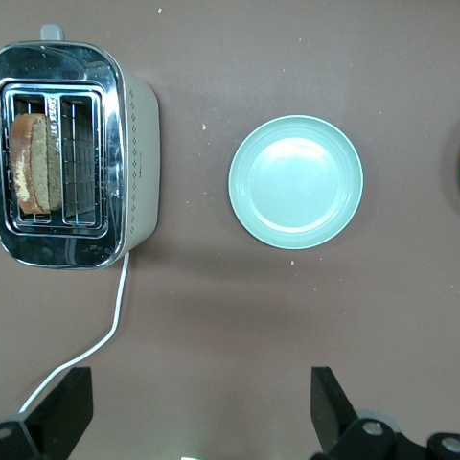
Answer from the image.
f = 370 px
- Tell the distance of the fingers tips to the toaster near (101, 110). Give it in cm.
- Close to 32.4 cm.
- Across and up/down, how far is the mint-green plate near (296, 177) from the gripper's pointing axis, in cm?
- The gripper should go 11.7 cm right and 11.2 cm up.
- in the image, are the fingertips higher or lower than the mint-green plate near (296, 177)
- In the image, the fingertips appear lower than the mint-green plate near (296, 177).
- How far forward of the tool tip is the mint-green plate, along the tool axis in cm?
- Roughly 41.4 cm ahead of the tips.
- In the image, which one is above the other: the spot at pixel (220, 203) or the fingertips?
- In the image, the spot at pixel (220, 203) is above the fingertips.
